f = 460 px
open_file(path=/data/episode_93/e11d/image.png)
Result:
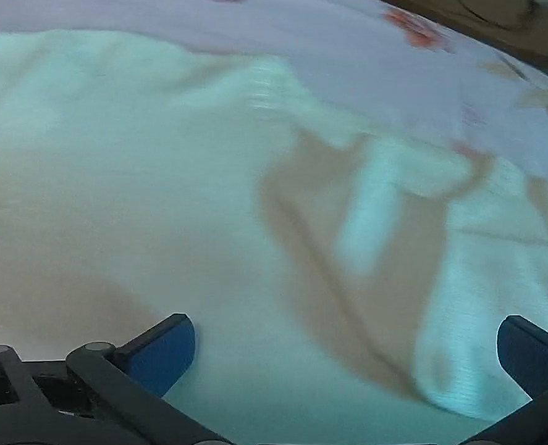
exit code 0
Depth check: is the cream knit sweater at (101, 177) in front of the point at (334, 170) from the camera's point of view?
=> Yes.
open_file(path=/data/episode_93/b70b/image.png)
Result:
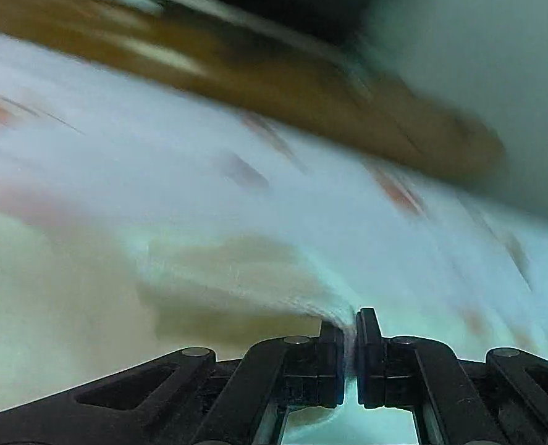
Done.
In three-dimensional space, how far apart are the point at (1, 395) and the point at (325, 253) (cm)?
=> Approximately 23.5 centimetres.
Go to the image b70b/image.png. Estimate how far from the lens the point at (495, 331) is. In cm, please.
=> Approximately 33.2 centimetres.
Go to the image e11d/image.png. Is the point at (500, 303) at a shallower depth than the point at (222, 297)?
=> No.
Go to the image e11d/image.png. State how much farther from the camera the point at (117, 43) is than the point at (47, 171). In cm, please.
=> Approximately 7.2 centimetres.
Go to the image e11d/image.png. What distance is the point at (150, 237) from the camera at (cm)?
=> Approximately 17.3 centimetres.
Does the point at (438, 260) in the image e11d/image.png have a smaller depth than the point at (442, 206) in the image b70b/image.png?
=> Yes.
